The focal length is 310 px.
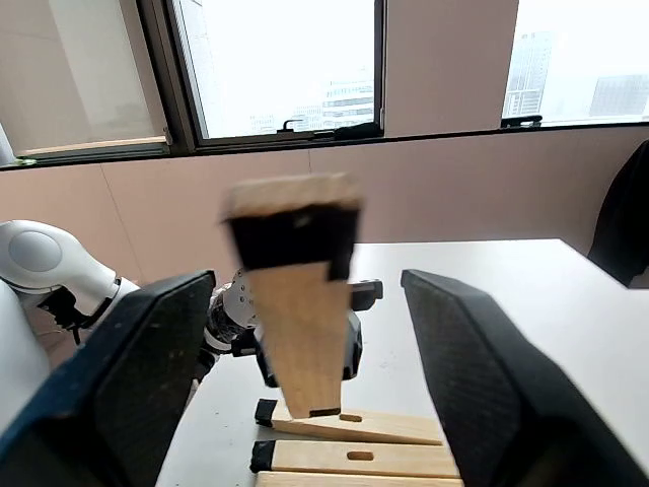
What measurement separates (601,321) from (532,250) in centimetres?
27.9

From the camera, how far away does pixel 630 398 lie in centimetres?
40.5

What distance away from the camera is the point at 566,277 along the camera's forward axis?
2.183 ft

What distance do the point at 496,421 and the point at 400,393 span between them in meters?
0.43

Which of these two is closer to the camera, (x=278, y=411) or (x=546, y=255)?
(x=278, y=411)

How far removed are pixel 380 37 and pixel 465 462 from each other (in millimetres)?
1580

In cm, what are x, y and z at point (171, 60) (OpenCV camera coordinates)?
(-68.5, -96.4, 148.3)

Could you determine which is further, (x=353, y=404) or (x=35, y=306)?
(x=353, y=404)

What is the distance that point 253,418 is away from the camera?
43.5 centimetres

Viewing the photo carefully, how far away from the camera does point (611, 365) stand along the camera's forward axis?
0.46 meters

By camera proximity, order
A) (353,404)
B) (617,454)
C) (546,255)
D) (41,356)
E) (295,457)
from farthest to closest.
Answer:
1. (546,255)
2. (353,404)
3. (295,457)
4. (41,356)
5. (617,454)

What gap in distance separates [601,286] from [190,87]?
1760 mm

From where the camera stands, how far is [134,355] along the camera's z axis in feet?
0.21

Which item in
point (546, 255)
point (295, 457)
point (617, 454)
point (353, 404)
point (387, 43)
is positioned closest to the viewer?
point (617, 454)

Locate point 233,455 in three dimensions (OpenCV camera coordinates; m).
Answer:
(-0.103, 0.246, 0.393)

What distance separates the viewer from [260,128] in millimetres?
1608

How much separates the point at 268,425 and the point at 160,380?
40.1 centimetres

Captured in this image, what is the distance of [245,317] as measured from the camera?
0.32m

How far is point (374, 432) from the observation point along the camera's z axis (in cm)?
38.0

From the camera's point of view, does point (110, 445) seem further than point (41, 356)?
No

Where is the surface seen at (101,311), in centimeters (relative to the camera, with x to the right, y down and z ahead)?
(-22.9, 5.5, 33.4)

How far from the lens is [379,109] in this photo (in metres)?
1.40

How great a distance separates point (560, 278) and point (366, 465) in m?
0.60
